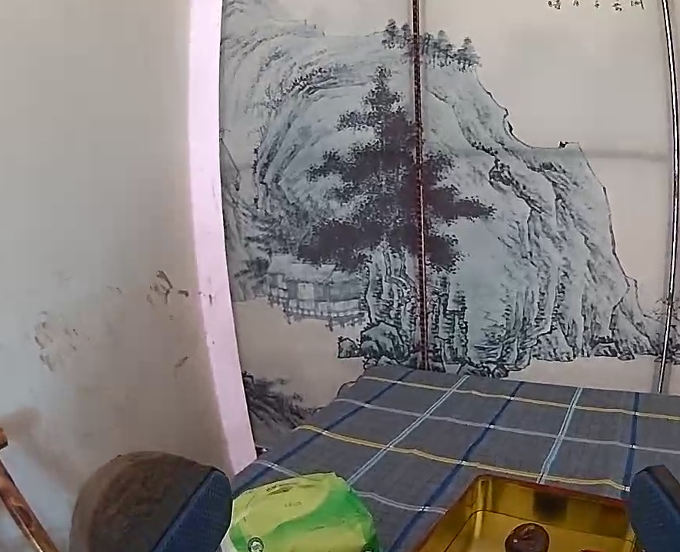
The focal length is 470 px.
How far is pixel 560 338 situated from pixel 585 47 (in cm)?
57.8

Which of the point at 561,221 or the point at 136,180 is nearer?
the point at 561,221

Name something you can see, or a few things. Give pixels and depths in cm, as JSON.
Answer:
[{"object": "painted folding screen", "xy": [511, 194], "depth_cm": 84.4}, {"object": "green tissue pack", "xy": [303, 540], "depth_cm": 35.6}]

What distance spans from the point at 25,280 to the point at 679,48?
1.313 meters

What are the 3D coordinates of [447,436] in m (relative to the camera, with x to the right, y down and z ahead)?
(0.145, 0.221, 0.614)

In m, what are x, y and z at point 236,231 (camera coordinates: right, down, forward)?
(-0.251, -0.110, 1.125)

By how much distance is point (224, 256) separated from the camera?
115.5 cm

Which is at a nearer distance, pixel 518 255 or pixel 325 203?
pixel 518 255

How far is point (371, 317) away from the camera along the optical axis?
1.012 m

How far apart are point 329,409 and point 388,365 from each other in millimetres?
310

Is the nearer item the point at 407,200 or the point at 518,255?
the point at 518,255

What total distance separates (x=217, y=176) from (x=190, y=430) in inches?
24.99

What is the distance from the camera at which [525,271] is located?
33.69 inches

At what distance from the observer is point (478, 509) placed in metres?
0.429

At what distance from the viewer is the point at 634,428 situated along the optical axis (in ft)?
1.839

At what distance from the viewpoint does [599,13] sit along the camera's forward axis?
0.708m

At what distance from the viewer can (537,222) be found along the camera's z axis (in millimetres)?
830

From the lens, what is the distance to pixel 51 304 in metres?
0.834
